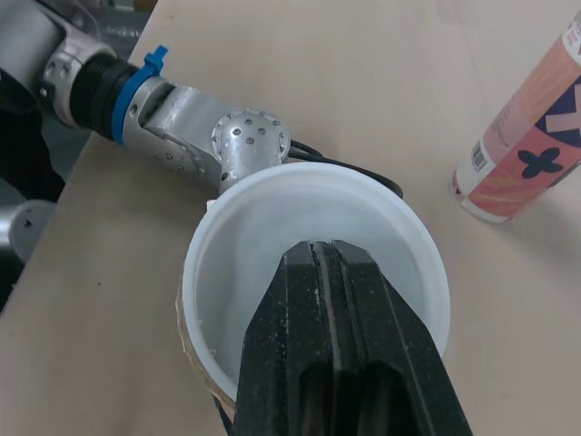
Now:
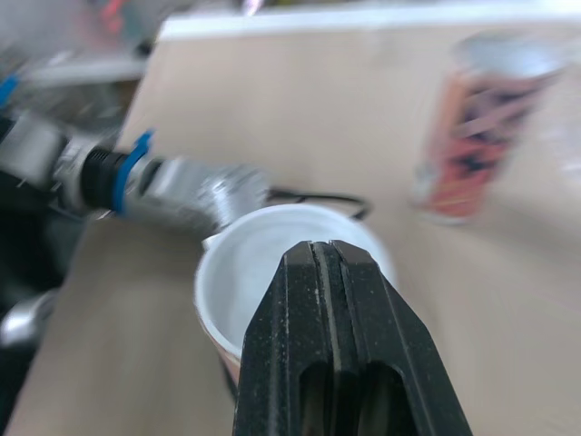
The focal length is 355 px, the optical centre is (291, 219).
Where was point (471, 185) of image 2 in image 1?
[532, 186]
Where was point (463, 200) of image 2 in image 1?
[515, 200]
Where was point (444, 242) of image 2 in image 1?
[479, 242]
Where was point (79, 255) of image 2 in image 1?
[66, 179]
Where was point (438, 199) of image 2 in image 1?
[487, 192]
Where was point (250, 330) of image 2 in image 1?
on the gripper
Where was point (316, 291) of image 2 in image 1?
on the gripper
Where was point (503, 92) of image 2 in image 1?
out of view
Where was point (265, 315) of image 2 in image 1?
on the gripper
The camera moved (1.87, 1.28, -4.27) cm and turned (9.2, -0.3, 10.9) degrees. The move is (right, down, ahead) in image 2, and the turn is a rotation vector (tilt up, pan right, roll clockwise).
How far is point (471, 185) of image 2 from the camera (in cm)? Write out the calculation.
In image 1: (532, 186)
Lens distortion: small
Without the rotation = (532, 186) rotated by (-9.2, 0.3, -10.9) degrees = (527, 198)
Disparity in x = 527 - 471 = 56 px
Pixels from centre = 527 - 291 = 236 px
Depth = (focal length * move right - pixels from centre * move ahead) / disparity = (355 * 1.87 - 236 * (-4.27)) / 56 = (663.85 - (-1007.72)) / 56 = 1671.57 / 56 = 29.8 cm
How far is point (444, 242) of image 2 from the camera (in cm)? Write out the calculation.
In image 1: (479, 242)
Lens distortion: small
Without the rotation = (479, 242) rotated by (-9.2, 0.3, -10.9) degrees = (491, 263)
Disparity in x = 491 - 444 = 47 px
Pixels from centre = 491 - 291 = 200 px
Depth = (focal length * move right - pixels from centre * move ahead) / disparity = (355 * 1.87 - 200 * (-4.27)) / 47 = (663.85 - (-854)) / 47 = 1517.85 / 47 = 32.3 cm
